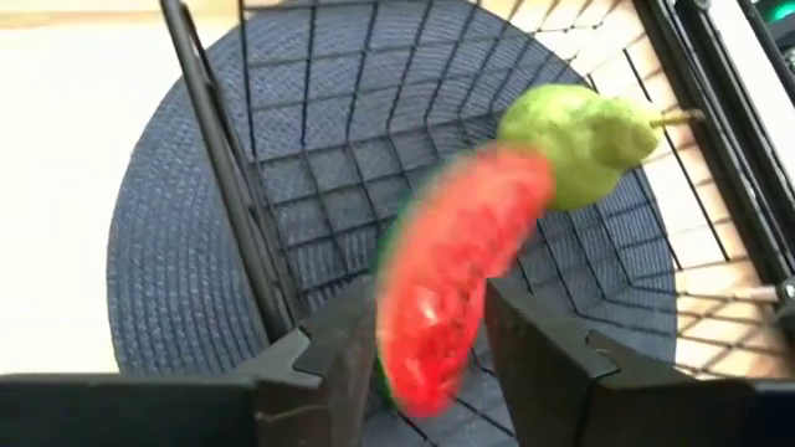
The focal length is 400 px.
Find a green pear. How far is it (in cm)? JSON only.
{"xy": [594, 132], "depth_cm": 22.1}
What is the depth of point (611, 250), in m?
0.301
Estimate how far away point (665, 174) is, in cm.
34.1
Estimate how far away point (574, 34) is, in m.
0.353
